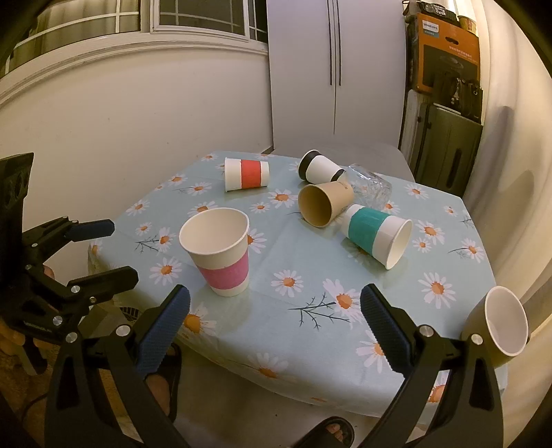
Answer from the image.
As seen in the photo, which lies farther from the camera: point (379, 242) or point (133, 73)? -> point (133, 73)
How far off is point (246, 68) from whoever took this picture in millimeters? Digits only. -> 1096
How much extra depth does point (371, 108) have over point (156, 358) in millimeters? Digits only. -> 1123
